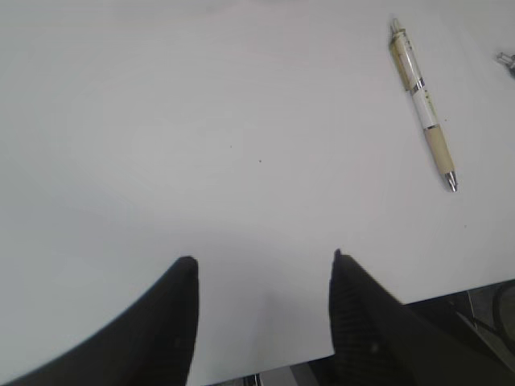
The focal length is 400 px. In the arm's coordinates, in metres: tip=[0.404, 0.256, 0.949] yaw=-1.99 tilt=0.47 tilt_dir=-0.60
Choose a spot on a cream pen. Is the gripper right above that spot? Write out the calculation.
Cream pen: pixel (422, 104)
Spot straight below the gripper: (239, 243)
Gap right in the image ~ 0.145 m
Gap up in the image ~ 0.112 m
Image right, in the arm's axes = (cos(yaw), sin(yaw)) = (cos(-1.99), sin(-1.99)) = (-0.407, -0.913)
Image up, in the arm's axes = (-sin(yaw), cos(yaw)) = (0.913, -0.407)
Move = gap right * image right + gap up * image up = 0.145 * (-0.407, -0.913) + 0.112 * (0.913, -0.407) = (0.043, -0.178) m
Goal = tip + move = (0.404, 0.256) + (0.043, -0.178) = (0.447, 0.078) m
Length of the move = sqrt(0.043**2 + (-0.178)**2) = 0.183 m
Lined up (within 0.02 m)? 0.183 >= 0.02, so no
